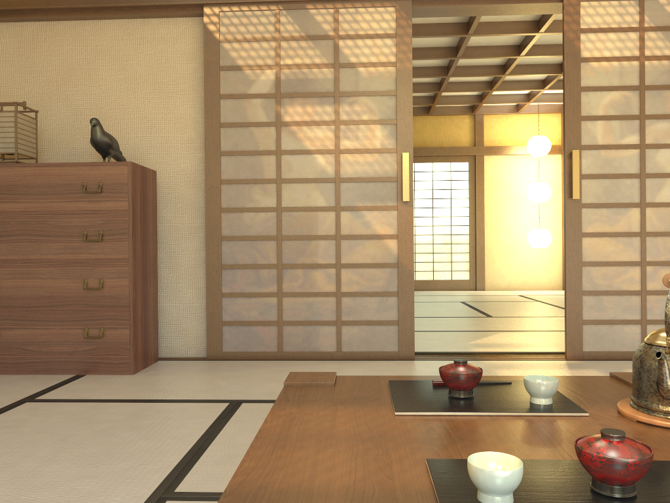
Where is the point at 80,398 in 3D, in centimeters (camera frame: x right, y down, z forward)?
(-120, 69, 273)

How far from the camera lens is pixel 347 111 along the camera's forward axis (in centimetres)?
366

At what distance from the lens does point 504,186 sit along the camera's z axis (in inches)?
376

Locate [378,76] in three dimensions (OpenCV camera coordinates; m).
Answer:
(0.27, -1.10, 3.65)

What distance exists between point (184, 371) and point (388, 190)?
1.64m

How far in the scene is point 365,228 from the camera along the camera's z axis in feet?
12.0

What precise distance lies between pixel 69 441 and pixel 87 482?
1.46ft

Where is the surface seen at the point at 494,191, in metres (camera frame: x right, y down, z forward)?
(2.63, -0.99, 9.57)

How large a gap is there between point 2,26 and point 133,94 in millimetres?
1005

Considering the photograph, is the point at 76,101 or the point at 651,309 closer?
the point at 651,309

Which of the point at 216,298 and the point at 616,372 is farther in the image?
the point at 216,298

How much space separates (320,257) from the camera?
12.0 ft

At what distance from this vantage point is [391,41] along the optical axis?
3.65 metres

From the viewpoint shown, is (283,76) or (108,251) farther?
(283,76)

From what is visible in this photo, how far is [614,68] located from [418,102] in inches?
215

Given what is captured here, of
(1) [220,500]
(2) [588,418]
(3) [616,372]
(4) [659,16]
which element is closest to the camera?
(1) [220,500]

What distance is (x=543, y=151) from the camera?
8870 millimetres

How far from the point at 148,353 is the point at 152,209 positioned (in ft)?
2.86

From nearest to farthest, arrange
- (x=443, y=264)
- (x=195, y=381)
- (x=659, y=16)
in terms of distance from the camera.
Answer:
(x=195, y=381) → (x=659, y=16) → (x=443, y=264)

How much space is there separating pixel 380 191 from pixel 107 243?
1644 millimetres

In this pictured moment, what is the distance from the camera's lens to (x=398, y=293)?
3.64 meters

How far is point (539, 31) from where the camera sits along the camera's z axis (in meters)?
5.93

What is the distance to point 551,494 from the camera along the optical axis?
0.80 m
